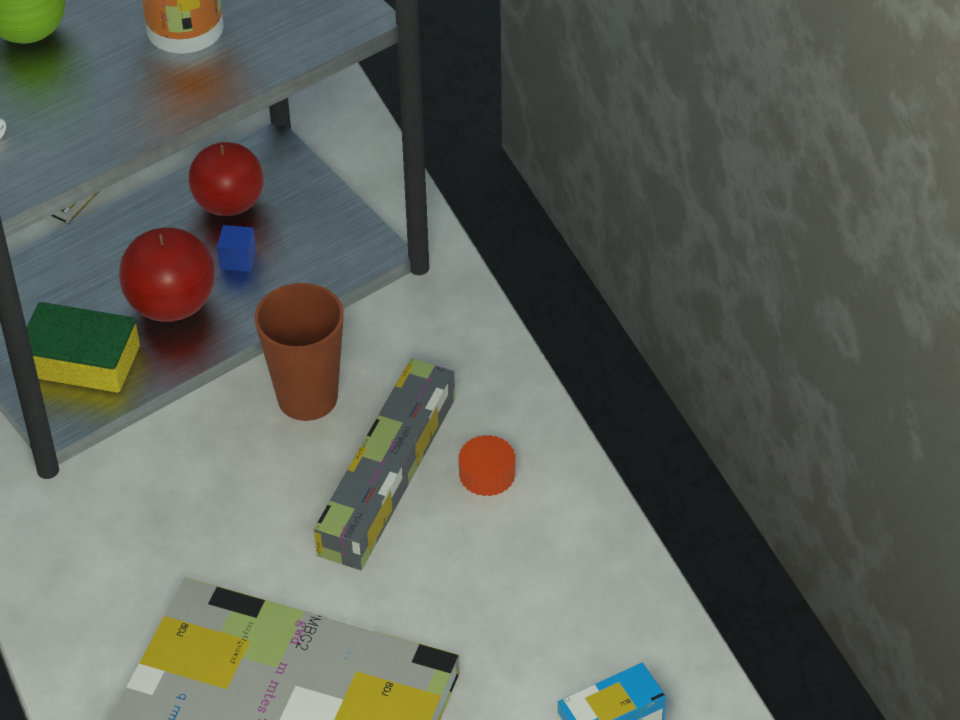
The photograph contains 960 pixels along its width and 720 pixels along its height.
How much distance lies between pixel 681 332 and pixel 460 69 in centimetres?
67.0

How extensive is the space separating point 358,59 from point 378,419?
0.30 metres

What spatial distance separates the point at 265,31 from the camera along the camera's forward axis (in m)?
1.97

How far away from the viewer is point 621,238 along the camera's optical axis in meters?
2.87

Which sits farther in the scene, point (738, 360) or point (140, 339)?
point (738, 360)

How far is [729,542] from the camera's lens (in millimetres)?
2754

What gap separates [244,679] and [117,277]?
0.46 m

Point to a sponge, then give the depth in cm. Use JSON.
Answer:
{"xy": [82, 346], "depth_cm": 206.4}

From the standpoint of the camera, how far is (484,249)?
120.58 inches

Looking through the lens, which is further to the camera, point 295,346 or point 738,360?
point 738,360

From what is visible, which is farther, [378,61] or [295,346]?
[378,61]

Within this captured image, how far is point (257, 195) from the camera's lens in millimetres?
2195

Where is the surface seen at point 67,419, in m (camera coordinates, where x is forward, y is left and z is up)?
(2.059, 0.352, -0.051)

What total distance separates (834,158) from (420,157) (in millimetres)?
422

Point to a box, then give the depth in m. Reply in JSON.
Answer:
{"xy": [384, 464], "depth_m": 1.993}

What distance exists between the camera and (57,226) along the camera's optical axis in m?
2.23

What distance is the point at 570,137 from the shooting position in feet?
9.59

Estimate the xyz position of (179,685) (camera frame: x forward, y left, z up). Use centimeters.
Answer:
(186.7, 23.3, -25.2)

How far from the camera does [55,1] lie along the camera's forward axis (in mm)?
1930
